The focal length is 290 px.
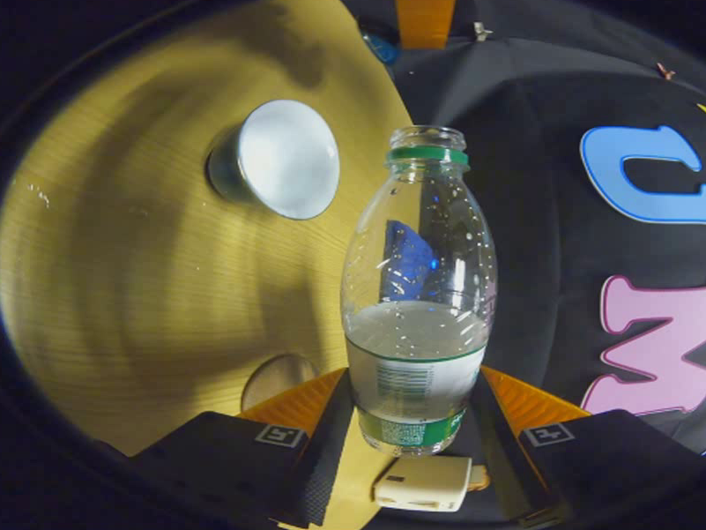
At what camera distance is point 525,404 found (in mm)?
87

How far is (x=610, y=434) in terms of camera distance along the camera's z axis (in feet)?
0.15

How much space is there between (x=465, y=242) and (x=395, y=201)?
0.099 ft

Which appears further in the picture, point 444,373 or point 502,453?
point 444,373

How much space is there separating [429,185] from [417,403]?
9.8 centimetres

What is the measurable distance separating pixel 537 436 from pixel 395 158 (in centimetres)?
12.2

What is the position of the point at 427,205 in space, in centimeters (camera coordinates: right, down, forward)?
(2.6, -2.4, 9.9)

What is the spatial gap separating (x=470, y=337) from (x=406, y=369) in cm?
2.8

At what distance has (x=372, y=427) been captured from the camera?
121 mm

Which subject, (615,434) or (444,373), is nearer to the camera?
(615,434)

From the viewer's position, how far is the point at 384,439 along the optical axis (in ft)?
0.39

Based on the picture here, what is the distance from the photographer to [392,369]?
104 mm

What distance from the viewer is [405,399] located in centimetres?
10.6

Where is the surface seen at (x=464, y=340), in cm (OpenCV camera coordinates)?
(4.1, 3.2, 9.9)

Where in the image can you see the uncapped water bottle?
(418, 297)

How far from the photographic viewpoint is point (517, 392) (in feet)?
0.32

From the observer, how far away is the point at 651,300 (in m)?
0.32

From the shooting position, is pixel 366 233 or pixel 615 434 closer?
pixel 615 434
